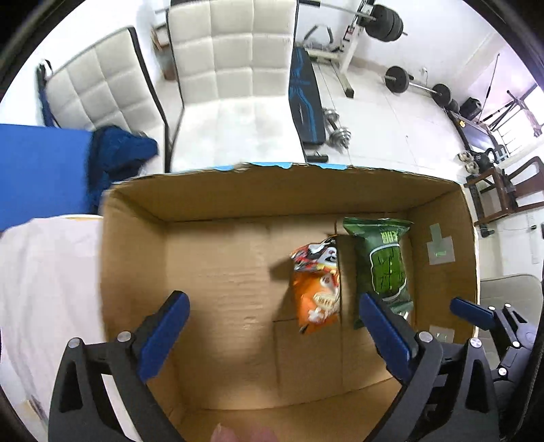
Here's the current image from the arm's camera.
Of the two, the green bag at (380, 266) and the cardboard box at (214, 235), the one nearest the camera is the green bag.
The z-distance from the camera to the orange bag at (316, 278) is one hundred ninety-seven millimetres.
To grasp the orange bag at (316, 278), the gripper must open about forty-seven millimetres.
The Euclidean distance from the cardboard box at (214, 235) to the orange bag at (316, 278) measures one hundred twenty-seven millimetres.
